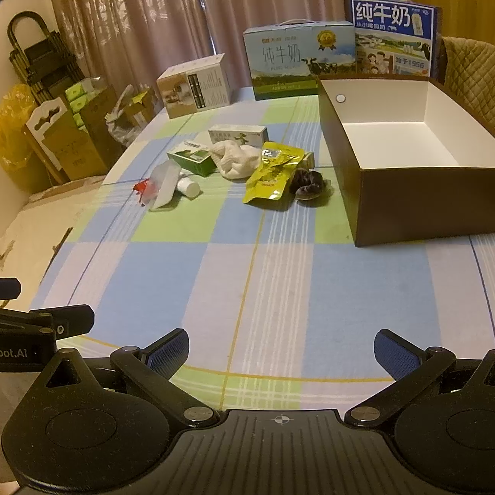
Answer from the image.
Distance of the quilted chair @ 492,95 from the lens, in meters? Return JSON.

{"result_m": 0.570}

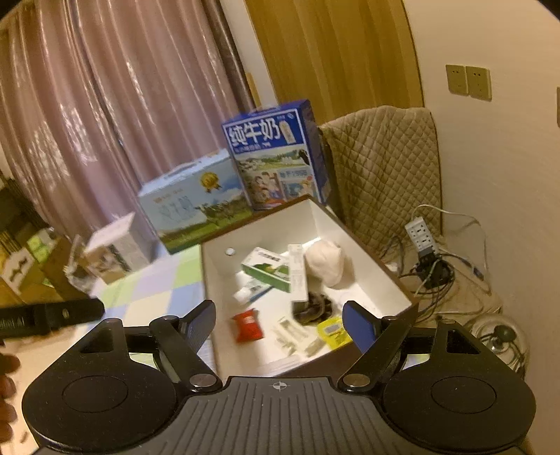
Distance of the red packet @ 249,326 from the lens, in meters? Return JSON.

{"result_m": 0.440}

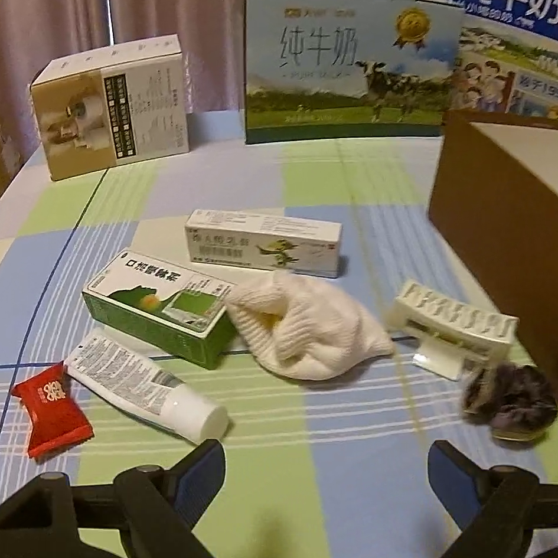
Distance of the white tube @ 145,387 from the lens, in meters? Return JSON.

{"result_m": 0.259}

